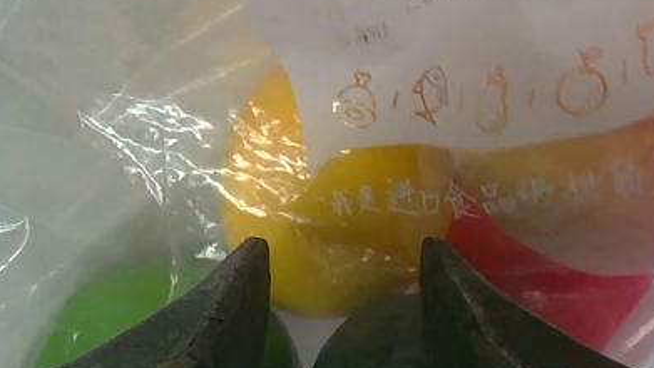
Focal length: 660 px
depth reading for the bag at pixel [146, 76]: 0.190 m
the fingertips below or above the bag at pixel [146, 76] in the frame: below
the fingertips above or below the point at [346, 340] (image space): above
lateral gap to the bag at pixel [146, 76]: left: 0.057 m
